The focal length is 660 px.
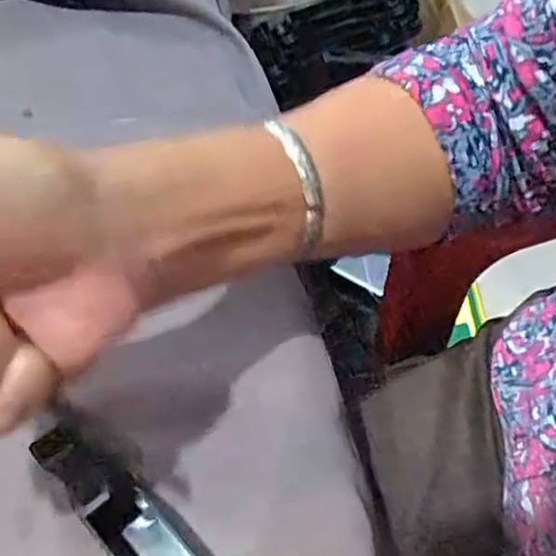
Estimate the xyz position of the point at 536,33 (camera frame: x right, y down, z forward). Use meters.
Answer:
(0.107, -0.099, 0.273)

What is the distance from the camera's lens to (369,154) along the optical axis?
283 mm

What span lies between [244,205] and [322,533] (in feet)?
0.45

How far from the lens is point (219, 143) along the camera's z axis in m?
0.25

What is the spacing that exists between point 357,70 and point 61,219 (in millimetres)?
744

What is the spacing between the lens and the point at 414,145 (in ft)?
0.94

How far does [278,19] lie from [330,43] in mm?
71

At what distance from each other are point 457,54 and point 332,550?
227 millimetres

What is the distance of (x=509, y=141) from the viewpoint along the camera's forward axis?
30.4 cm

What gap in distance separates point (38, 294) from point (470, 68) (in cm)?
21.1

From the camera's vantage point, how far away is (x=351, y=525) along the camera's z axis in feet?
0.87

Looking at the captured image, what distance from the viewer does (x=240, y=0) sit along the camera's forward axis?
1.40m

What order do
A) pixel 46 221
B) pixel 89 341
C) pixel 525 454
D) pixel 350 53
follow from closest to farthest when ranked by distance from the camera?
pixel 46 221, pixel 89 341, pixel 525 454, pixel 350 53

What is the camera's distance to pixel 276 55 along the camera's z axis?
84.7 cm

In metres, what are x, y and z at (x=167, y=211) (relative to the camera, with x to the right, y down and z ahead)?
(-0.035, -0.021, 0.220)

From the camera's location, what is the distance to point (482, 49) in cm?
30.1

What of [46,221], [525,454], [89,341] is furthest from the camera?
[525,454]

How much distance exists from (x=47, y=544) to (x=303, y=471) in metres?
0.11

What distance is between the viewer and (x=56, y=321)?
205 mm

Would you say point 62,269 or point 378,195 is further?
point 378,195

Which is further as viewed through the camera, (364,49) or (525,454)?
(364,49)

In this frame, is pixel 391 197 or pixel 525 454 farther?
pixel 525 454

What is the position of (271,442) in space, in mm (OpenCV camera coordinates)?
(-3, 73, 286)
